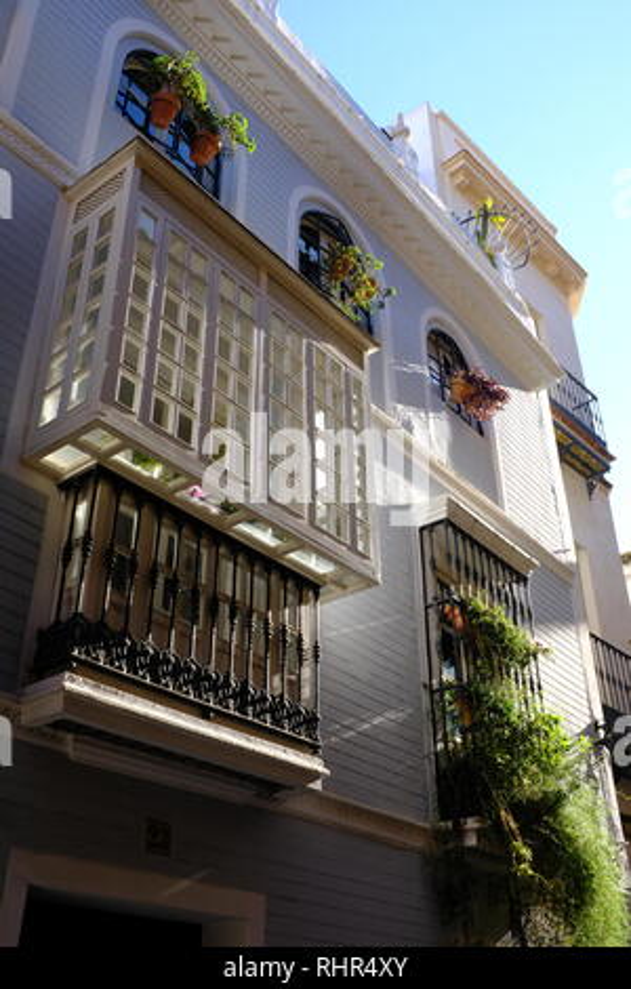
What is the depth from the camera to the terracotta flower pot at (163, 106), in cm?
802.3
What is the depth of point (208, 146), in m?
8.30
